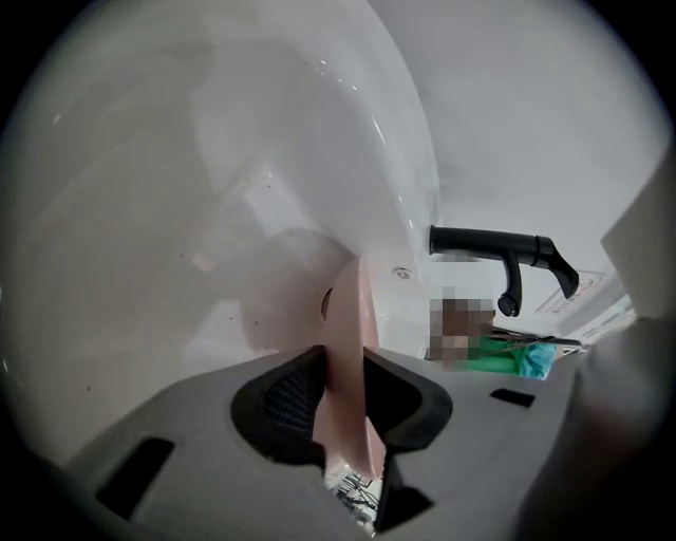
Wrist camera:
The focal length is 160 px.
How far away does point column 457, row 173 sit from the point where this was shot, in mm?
About 192 mm from the camera.

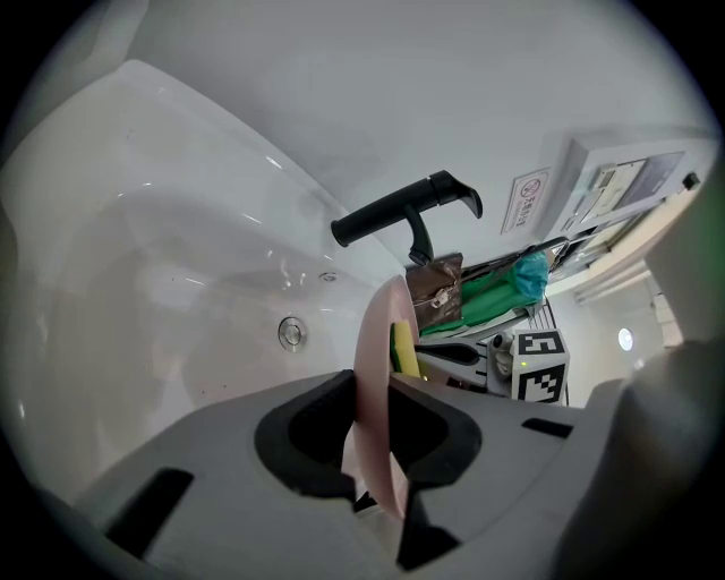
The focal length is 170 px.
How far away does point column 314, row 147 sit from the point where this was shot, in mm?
About 200 mm from the camera.

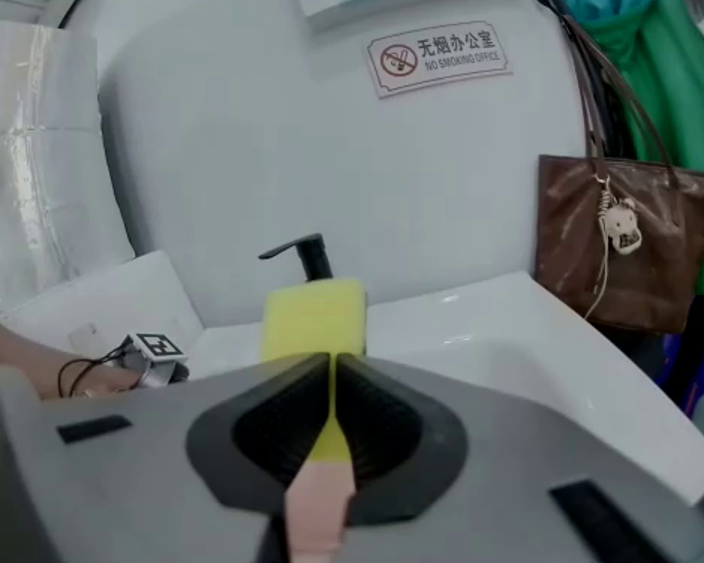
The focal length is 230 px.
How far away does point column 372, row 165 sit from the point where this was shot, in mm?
About 361 mm from the camera.

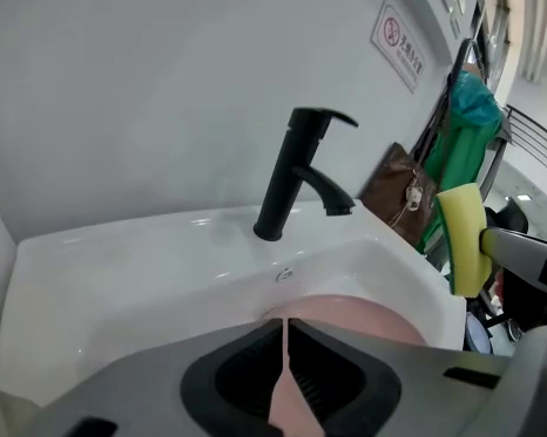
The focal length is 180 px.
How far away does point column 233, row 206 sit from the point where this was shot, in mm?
About 318 mm from the camera.

